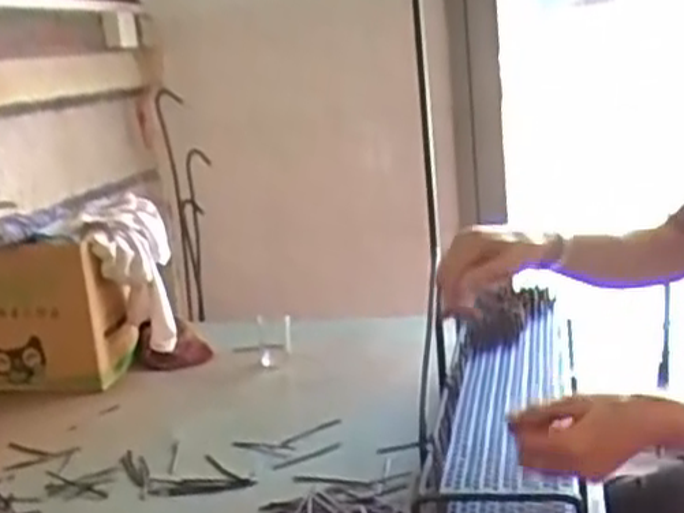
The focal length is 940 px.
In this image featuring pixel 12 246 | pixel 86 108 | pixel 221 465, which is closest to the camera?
pixel 221 465

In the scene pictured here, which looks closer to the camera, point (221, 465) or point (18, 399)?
point (221, 465)

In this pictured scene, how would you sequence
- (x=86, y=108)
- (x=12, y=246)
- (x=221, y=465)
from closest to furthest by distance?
(x=221, y=465) < (x=12, y=246) < (x=86, y=108)

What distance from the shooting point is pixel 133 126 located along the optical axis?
2469mm

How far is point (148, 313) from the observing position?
158.6 centimetres

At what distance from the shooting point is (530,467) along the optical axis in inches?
32.76

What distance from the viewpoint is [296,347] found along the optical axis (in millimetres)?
1533

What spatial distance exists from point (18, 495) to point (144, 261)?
19.73 inches

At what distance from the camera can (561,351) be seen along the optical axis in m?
1.573

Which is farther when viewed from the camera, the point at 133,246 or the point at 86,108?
the point at 86,108

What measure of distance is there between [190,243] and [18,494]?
49.68 inches

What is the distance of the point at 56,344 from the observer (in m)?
1.494

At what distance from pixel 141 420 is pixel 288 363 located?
0.931 feet

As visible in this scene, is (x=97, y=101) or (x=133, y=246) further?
(x=97, y=101)

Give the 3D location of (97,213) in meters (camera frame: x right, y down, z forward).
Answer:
(-0.394, -0.069, 1.497)

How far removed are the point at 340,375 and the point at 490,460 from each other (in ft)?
2.224

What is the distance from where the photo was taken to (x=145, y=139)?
2.406m

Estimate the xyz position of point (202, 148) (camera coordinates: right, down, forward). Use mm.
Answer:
(-335, -261, 2245)

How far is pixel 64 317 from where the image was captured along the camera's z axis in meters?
1.475

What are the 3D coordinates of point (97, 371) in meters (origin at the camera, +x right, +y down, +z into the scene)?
(-0.398, 0.188, 1.512)

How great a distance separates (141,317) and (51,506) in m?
0.548

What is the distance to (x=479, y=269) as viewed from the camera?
1009 mm

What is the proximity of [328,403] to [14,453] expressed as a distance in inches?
20.69
